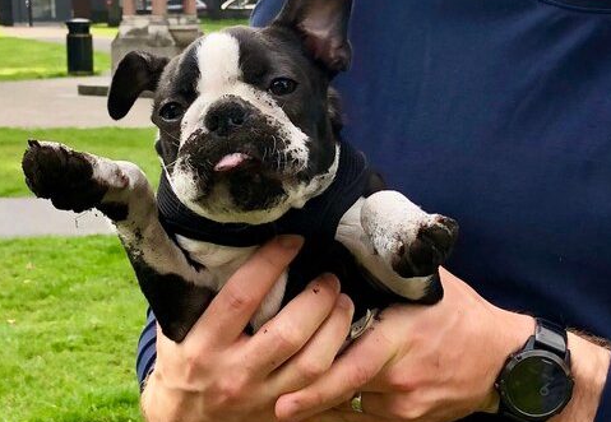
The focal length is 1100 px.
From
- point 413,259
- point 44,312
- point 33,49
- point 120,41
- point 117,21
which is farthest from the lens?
point 117,21

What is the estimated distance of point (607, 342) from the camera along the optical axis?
1832 mm

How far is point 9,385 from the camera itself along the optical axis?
5.44 m

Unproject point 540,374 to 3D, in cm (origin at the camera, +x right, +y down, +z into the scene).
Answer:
(37, 26, 171)

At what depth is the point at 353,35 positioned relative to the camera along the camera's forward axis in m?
2.08

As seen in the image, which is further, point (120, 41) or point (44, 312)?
point (120, 41)

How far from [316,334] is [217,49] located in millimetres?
542

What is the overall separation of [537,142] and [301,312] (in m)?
0.50

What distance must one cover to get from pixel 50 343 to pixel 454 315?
4582 millimetres

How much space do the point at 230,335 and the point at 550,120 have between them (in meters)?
0.65

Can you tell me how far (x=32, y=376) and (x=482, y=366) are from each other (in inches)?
166

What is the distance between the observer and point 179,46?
57.9ft

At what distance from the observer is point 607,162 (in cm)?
181

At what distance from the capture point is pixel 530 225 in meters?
1.82

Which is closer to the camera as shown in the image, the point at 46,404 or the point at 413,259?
the point at 413,259

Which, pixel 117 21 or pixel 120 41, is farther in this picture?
pixel 117 21

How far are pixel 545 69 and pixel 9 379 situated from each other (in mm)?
4229

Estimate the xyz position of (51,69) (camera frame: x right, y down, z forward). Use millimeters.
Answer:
(-5268, -2938, 23096)

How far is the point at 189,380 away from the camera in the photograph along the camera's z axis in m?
1.80

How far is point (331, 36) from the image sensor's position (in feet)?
6.76

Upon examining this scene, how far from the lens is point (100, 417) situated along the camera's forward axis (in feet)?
16.9

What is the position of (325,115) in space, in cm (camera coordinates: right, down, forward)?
(4, -17, 199)

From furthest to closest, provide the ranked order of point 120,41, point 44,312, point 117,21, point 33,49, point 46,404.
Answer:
point 117,21 → point 33,49 → point 120,41 → point 44,312 → point 46,404
